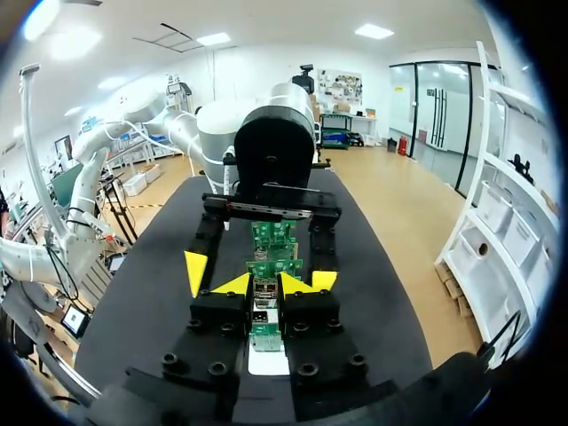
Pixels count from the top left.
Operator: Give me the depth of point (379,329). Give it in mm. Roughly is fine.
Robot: about 228 millimetres
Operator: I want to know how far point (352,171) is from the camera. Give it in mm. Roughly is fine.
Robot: about 2638 millimetres
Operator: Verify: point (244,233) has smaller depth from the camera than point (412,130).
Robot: yes
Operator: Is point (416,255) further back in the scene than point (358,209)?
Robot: yes
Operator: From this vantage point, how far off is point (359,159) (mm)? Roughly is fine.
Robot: about 3097 millimetres
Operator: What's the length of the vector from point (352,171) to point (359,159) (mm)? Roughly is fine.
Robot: about 685 millimetres
